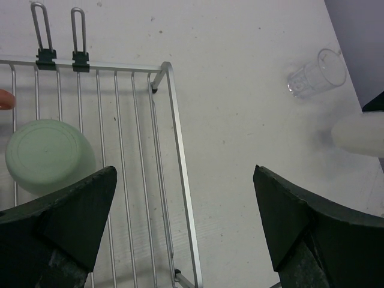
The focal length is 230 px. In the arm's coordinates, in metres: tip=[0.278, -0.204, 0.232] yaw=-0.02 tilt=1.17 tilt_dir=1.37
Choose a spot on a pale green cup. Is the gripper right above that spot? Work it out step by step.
Pale green cup: at (48, 154)
Spot straight below the gripper: (129, 202)
Offset right in the image ≈ -0.087 m
Offset up in the image ≈ 0.026 m
Image right, in the arm's axes = (cos(yaw), sin(yaw)) = (cos(-0.02), sin(-0.02)) = (1.000, -0.020)
Image up, in the arm's axes = (-sin(yaw), cos(yaw)) = (0.020, 1.000)
Move = offset right * image right + offset up * image up = -0.087 * (1.000, -0.020) + 0.026 * (0.020, 1.000) = (-0.086, 0.028) m
Goal = tip + move = (0.278, -0.204) + (-0.086, 0.028) = (0.192, -0.176) m
Distance to move = sqrt((-0.086)^2 + 0.028^2) = 0.090 m
Lined up (within 0.02 m)? 0.090 >= 0.02, so no
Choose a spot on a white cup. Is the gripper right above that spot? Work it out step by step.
White cup: at (360, 135)
Spot straight below the gripper: (129, 202)
Offset right in the image ≈ 0.376 m
Offset up in the image ≈ 0.119 m
Image right, in the arm's axes = (cos(yaw), sin(yaw)) = (cos(-0.02), sin(-0.02)) = (1.000, -0.020)
Image up, in the arm's axes = (-sin(yaw), cos(yaw)) = (0.020, 1.000)
Move = offset right * image right + offset up * image up = 0.376 * (1.000, -0.020) + 0.119 * (0.020, 1.000) = (0.378, 0.111) m
Goal = tip + move = (0.278, -0.204) + (0.378, 0.111) = (0.656, -0.093) m
Distance to move = sqrt(0.378^2 + 0.111^2) = 0.394 m
Lined up (within 0.02 m)? 0.394 >= 0.02, so no
